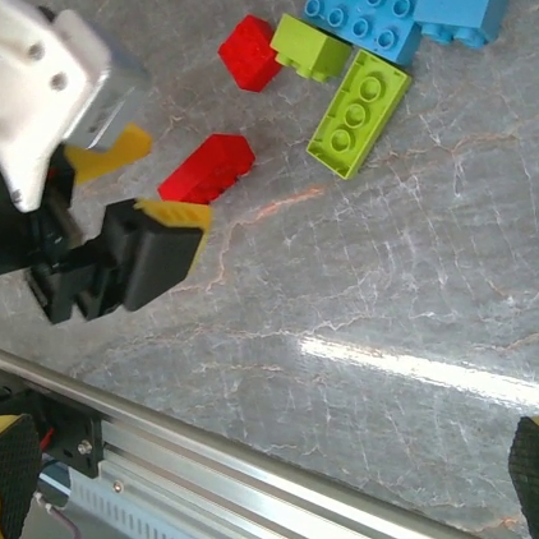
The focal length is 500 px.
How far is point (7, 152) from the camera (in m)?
0.204
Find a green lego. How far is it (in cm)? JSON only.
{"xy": [373, 88], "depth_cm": 27.2}
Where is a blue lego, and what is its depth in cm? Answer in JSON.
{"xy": [362, 9], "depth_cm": 25.8}
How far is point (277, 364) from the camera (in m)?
0.346
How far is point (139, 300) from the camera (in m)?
0.257
